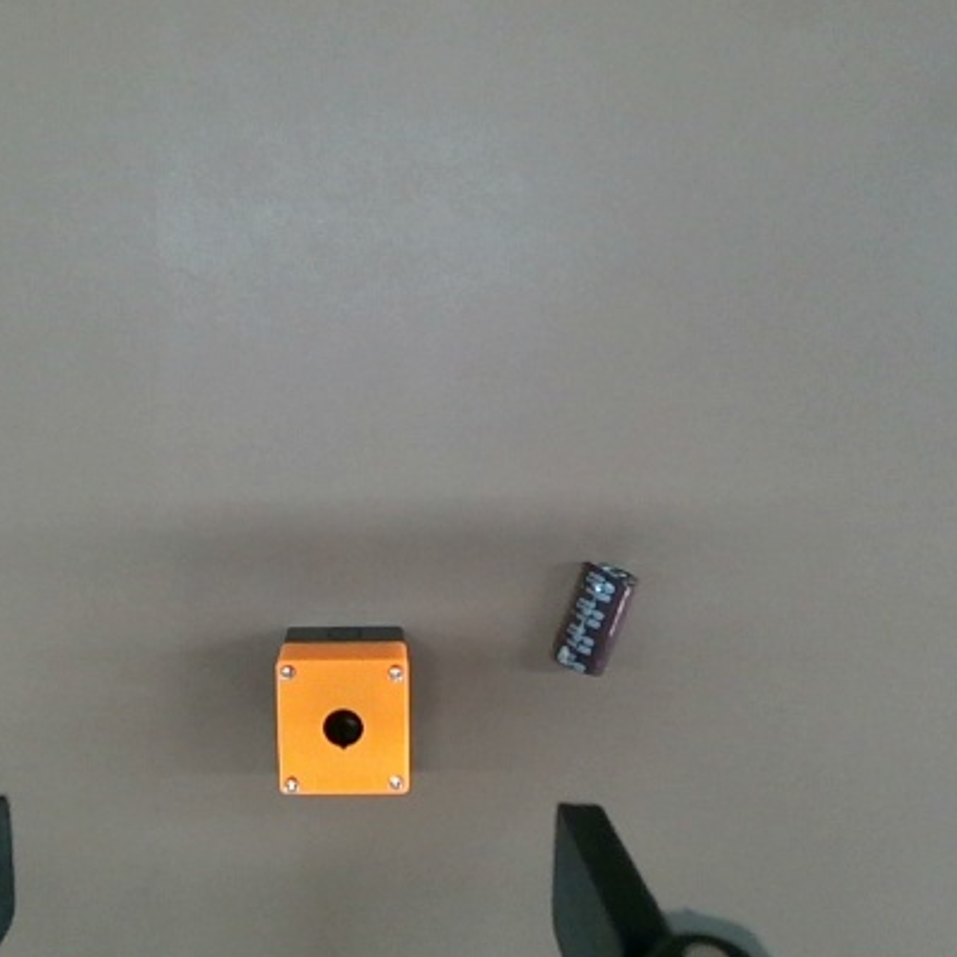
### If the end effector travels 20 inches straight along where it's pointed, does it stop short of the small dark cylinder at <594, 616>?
No

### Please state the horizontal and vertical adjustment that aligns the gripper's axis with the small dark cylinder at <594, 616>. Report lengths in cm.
15.1 centimeters to the right, 5.3 centimeters down

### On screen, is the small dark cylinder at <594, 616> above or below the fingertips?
Above

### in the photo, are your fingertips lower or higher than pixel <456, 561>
Lower

